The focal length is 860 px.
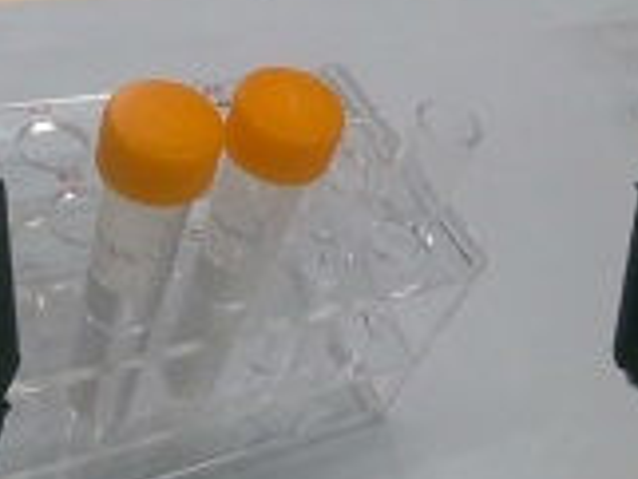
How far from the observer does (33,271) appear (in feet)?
0.578

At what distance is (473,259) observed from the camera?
8.43 inches

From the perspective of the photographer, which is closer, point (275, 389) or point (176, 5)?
point (275, 389)

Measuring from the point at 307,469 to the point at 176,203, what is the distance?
124 mm

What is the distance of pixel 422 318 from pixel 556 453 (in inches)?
2.29

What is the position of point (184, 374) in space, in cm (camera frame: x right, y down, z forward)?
(-3.1, 3.1, 19.7)

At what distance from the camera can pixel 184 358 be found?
19.0 centimetres

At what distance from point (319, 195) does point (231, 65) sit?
0.531 feet

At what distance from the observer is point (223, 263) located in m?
0.177

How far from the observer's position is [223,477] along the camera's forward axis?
0.235m

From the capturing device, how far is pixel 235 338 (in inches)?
7.33

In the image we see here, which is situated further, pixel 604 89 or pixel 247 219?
pixel 604 89

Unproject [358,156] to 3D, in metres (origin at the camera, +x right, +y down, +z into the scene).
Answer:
(0.010, -0.022, 0.228)

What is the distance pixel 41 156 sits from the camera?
19.7 centimetres

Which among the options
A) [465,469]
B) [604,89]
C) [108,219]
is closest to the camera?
[108,219]

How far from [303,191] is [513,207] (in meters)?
0.206

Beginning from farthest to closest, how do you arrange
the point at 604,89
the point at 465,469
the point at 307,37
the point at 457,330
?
the point at 604,89
the point at 307,37
the point at 457,330
the point at 465,469

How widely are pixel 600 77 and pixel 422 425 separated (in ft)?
0.801

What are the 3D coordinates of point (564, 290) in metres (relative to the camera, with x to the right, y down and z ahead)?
(0.089, 0.019, 0.326)

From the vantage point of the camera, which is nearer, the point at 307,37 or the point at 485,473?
the point at 485,473

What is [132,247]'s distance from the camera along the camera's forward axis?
154 millimetres

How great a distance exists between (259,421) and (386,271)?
6.1 cm

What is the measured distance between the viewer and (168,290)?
0.182 m
